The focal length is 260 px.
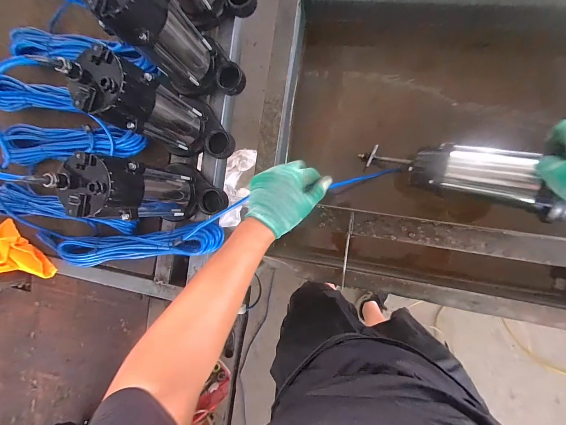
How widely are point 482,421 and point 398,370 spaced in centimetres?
10.1

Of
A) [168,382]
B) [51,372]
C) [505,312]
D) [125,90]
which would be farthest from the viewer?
[51,372]

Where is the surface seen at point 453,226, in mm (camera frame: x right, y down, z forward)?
(315, 26, 485)

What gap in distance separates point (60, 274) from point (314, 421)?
0.69 m

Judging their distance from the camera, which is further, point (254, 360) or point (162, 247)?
point (254, 360)

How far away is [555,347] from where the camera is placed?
1.11m

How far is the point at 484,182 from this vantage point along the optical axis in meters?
0.45

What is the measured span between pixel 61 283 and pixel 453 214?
100.7 centimetres

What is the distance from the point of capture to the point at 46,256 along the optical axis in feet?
2.06

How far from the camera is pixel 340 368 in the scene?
1.317 feet

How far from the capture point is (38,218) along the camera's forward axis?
1.976 feet

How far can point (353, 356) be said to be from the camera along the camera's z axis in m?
0.41

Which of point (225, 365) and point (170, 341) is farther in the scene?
point (225, 365)

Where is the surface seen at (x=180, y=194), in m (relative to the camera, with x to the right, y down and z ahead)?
(-0.204, -0.036, 0.520)

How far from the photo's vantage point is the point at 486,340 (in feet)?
3.77

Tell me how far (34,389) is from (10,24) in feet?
2.98

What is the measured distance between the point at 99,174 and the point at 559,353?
5.684ft

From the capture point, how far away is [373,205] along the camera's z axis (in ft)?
2.76

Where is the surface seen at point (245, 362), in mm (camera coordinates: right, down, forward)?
(-193, 778, 1357)

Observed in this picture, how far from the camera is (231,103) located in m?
0.58

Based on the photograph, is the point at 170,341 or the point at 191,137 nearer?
the point at 170,341

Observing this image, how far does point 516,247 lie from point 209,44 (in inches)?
26.48

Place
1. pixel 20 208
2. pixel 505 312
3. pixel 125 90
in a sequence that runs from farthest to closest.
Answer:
pixel 20 208, pixel 505 312, pixel 125 90
